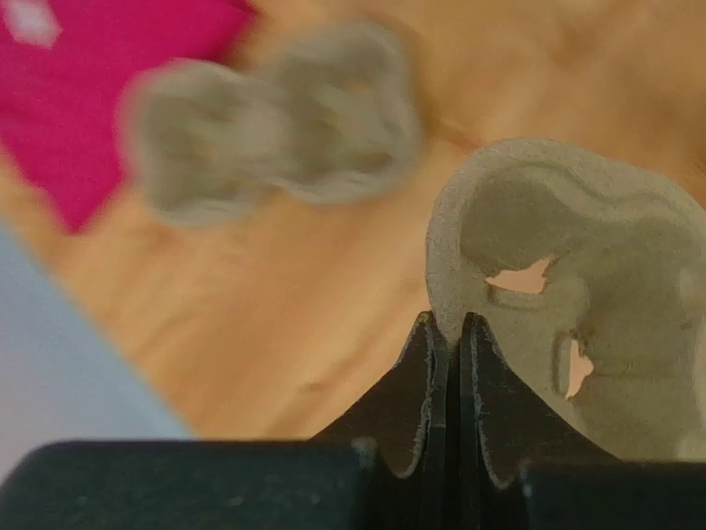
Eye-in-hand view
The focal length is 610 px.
**Question:** What is the direct line distance between the surface at <14, 263> and the surface at <374, 126>?
**Answer:** about 39.9 centimeters

**Question:** What is the direct line distance between the surface at <133, 115> and the surface at <10, 217>?
**Answer:** about 19.3 centimeters

**Question:** What is the direct line distance between the surface at <631, 314> and the surface at <628, 111>?
**Answer:** about 21.5 centimeters

**Question:** What distance separates the surface at <628, 111> from the camera?
**Answer:** about 33.2 centimeters

**Question:** Depth to the surface at <10, 217>, please.
**Answer:** about 56.4 centimeters

**Question:** Hey, which is nearer the camera, the surface at <374, 126> or the surface at <250, 308>?
**Answer:** the surface at <374, 126>

